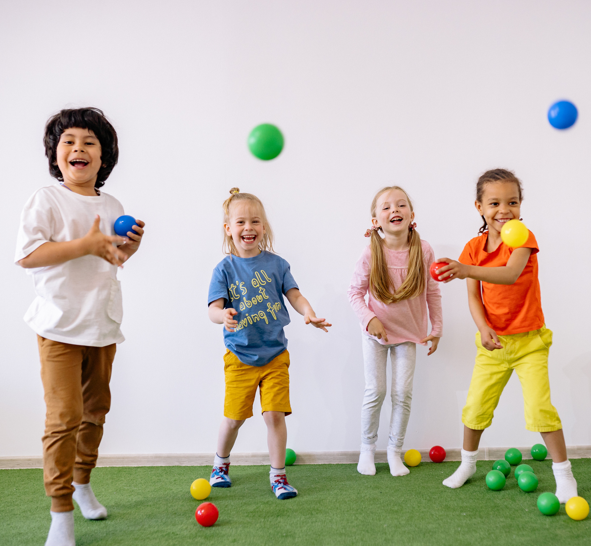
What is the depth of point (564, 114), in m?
2.56
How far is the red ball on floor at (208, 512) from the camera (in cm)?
171.8
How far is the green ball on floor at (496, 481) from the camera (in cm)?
199.4
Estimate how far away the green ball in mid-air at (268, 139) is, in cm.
255.9
